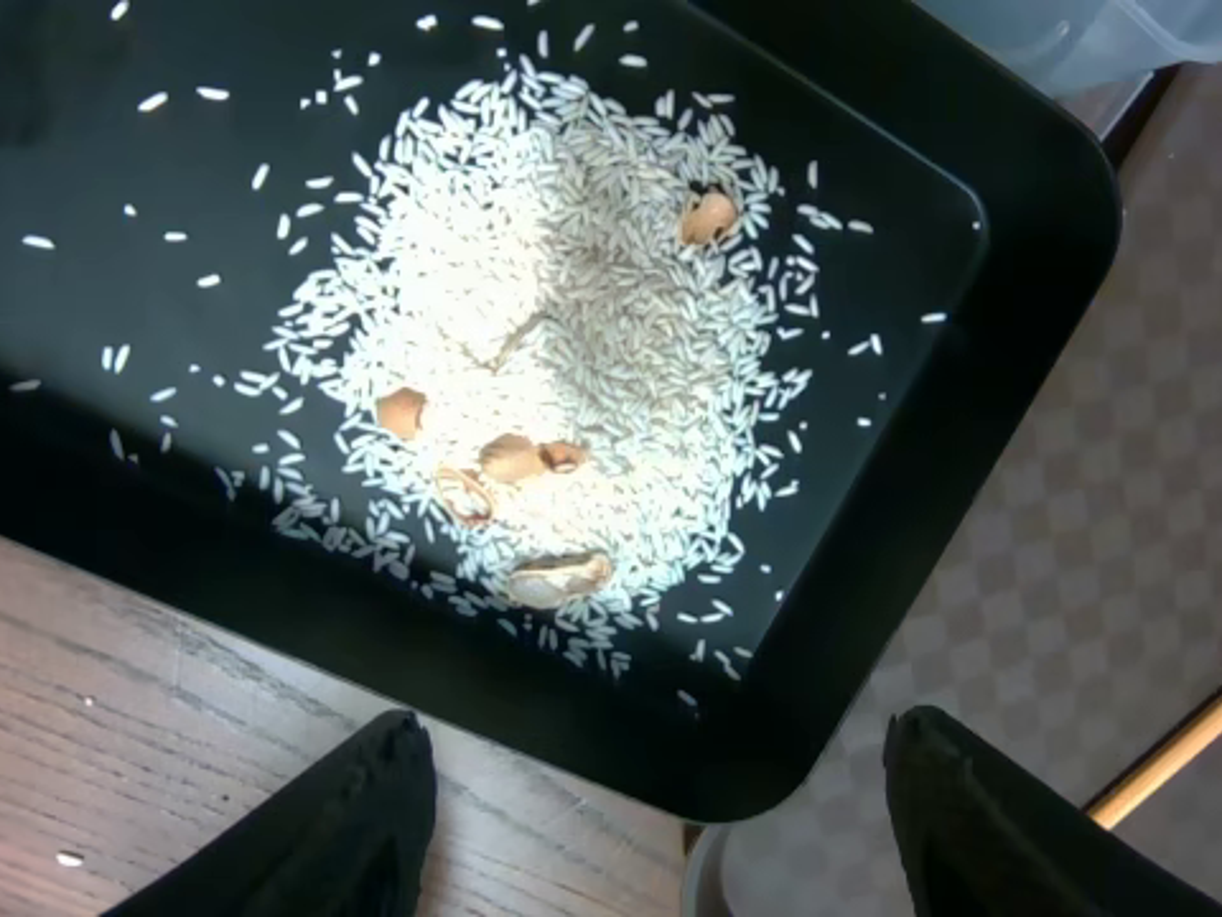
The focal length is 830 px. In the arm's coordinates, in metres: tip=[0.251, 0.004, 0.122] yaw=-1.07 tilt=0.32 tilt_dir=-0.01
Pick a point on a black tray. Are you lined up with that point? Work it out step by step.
Black tray: at (16, 151)
Where the gripper would land: (572, 505)
Offset right in the picture ≈ -0.126 m
Offset up in the picture ≈ 0.086 m
Picture right, in the arm's axes = (cos(yaw), sin(yaw)) = (cos(-1.07), sin(-1.07)) = (0.480, -0.877)
Picture up, in the arm's axes = (-sin(yaw), cos(yaw)) = (0.877, 0.480)
Move = offset right × picture right + offset up × picture up = -0.126 × (0.480, -0.877) + 0.086 × (0.877, 0.480) = (0.015, 0.152) m
Target = tip + move = (0.251, 0.004) + (0.015, 0.152) = (0.266, 0.156) m
Distance to move = √(0.015² + 0.152²) = 0.153 m
Lined up (within 0.02 m)? 0.153 ≥ 0.02, so no
